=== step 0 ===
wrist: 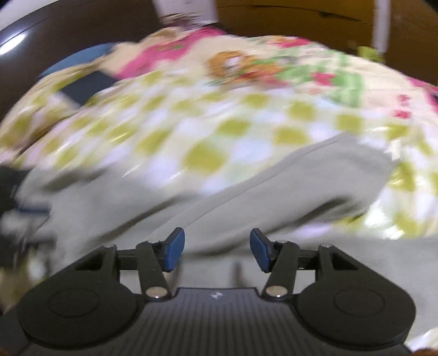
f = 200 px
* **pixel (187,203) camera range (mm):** 249
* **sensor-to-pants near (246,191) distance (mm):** 248
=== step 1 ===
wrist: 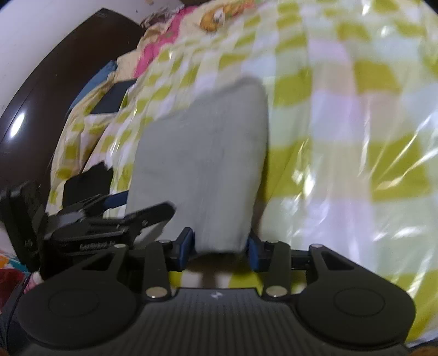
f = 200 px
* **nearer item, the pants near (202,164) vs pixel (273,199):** pixel (273,199)
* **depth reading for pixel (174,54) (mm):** 538
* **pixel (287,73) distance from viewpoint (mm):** 217
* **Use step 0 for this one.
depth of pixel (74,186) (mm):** 293
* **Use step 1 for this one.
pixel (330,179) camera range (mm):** 146
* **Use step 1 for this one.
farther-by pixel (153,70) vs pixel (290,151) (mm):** 395
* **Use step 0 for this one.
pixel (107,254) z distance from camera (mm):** 75
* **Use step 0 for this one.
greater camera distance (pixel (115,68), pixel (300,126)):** pixel (115,68)
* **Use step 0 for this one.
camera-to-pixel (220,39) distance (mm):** 818
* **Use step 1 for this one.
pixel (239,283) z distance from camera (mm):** 148
